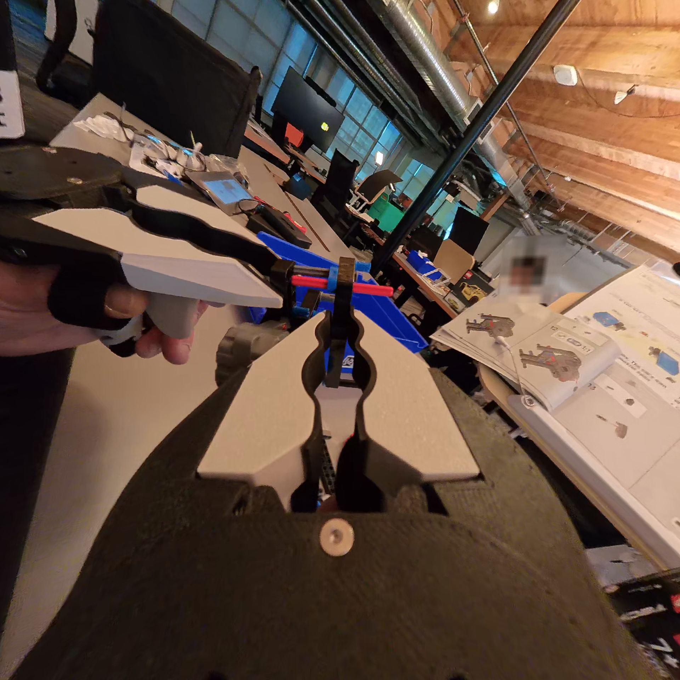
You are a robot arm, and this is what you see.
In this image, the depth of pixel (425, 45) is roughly 382.8 cm.
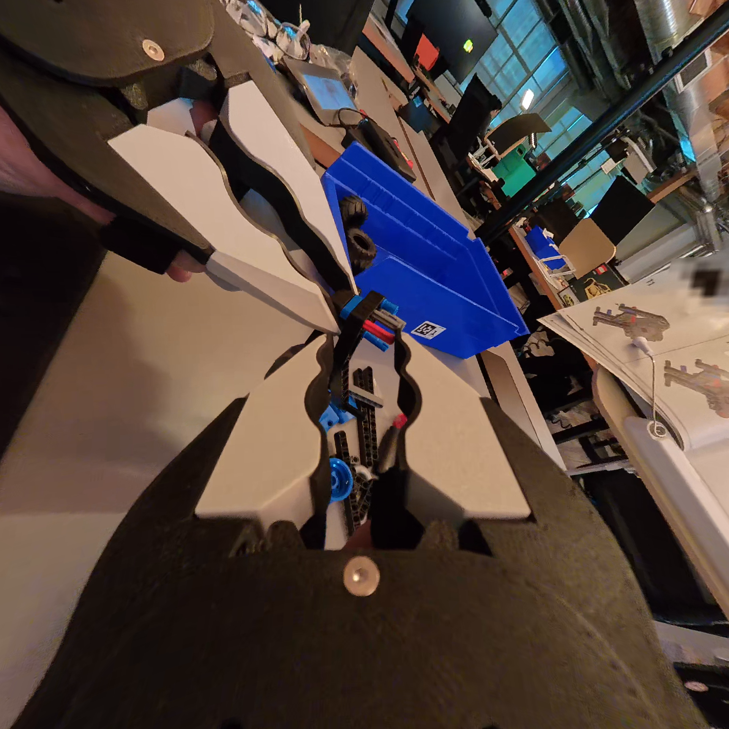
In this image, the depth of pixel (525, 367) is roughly 214.9 cm.
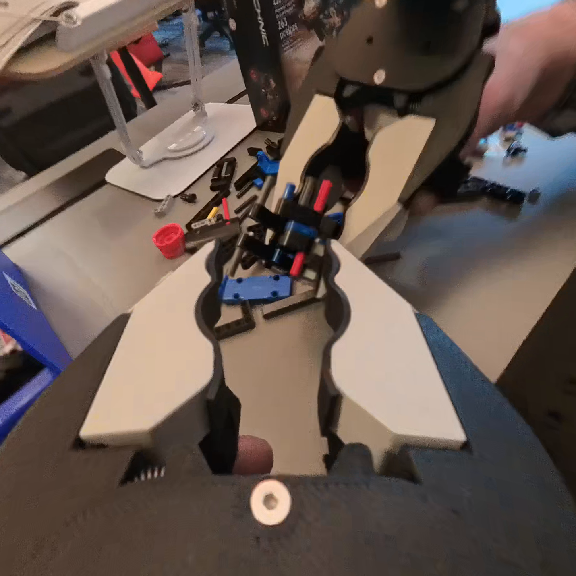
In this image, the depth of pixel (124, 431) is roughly 6.2 cm.
